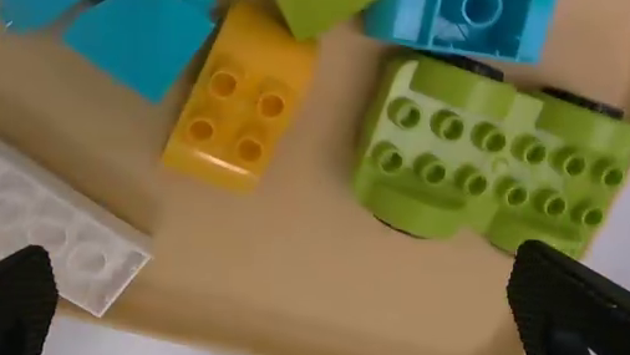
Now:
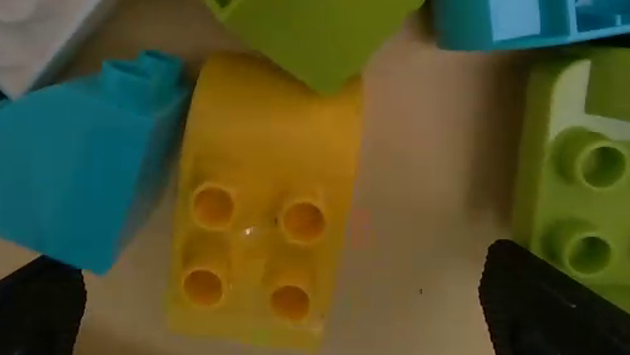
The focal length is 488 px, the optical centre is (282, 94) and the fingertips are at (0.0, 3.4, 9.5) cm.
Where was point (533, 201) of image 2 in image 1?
[373, 128]
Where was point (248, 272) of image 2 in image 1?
[229, 128]
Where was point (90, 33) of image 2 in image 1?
out of view
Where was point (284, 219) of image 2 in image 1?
[261, 102]
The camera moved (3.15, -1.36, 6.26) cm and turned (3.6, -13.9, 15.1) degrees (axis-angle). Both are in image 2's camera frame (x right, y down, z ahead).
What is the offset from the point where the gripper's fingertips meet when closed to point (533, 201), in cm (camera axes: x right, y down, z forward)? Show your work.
Same point in image 1: (373, 128)
Lens distortion: small
Without the rotation = (373, 128) rotated by (-3.6, 13.9, -15.1) degrees = (514, 119)
Disparity in y = 119 − 201 = -82 px
Pixels from centre = 119 − 94 = 25 px
Depth = (focal length × move down − pixels from centre × move ahead) / disparity = (488 × (-1.36) − 25 × 6.26) / (-82) = (-663.68 − 156.5) / (-82) = -820.18 / (-82) = 10.0 cm
Right of the camera = (x − centre x) × depth / focal length = (533 − 282) × 10.0 / 488 = 5.1 cm
Down from the camera = (y − centre y) × depth / focal length = (201 − 94) × 10.0 / 488 = 2.2 cm
Offset = (right, down, depth) − fingertips = (5.1, 2.2, 10.0) − (0.0, 3.4, 9.5) = (5.1, -1.2, 0.5) cm
Would closing now pinch that exact spot? no
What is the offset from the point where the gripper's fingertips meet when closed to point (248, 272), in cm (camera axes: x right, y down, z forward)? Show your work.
Same point in image 1: (229, 128)
Lens distortion: small
Without the rotation = (229, 128) rotated by (-3.6, 13.9, -15.1) degrees = (362, 156)
Disparity in y = 156 − 272 = -116 px
Pixels from centre = 156 − 94 = 62 px
Depth = (focal length × move down − pixels from centre × move ahead) / disparity = (488 × (-1.36) − 62 × 6.26) / (-116) = (-663.68 − 388.12) / (-116) = -1051.8 / (-116) = 9.1 cm
Right of the camera = (x − centre x) × depth / focal length = (248 − 282) × 9.1 / 488 = -0.6 cm
Down from the camera = (y − centre y) × depth / focal length = (272 − 94) × 9.1 / 488 = 3.3 cm
Offset = (right, down, depth) − fingertips = (-0.6, 3.3, 9.1) − (0.0, 3.4, 9.5) = (-0.6, -0.1, -0.4) cm
Would closing now pinch that exact spot? yes
